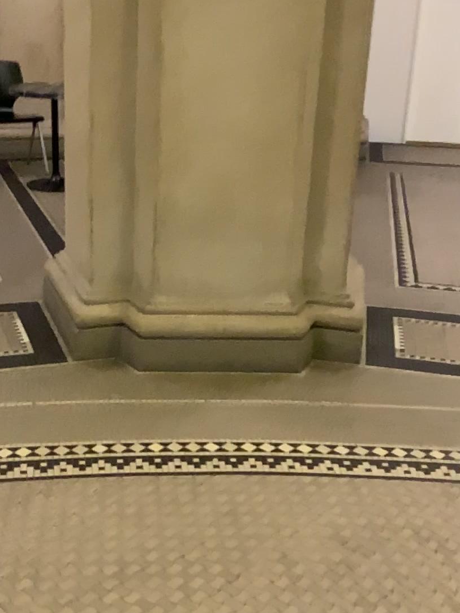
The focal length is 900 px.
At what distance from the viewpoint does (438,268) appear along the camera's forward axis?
4.98 meters

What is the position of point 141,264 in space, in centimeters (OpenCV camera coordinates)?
(-35, -17, 355)

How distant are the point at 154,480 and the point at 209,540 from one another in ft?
1.16

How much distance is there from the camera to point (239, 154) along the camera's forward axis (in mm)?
3384

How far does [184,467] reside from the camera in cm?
290

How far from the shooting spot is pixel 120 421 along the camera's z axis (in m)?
3.07

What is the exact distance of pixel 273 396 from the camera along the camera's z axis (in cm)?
337

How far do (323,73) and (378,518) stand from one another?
163cm

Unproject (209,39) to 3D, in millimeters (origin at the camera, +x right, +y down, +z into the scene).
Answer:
(-74, -968, 3209)

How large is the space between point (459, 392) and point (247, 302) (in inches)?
34.8

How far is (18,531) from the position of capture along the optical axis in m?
2.51

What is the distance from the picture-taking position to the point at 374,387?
3.55m

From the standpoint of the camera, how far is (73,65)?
12.0 feet

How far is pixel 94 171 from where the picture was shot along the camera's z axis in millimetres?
3569

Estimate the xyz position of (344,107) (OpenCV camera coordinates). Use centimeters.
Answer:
(44, -76, 343)
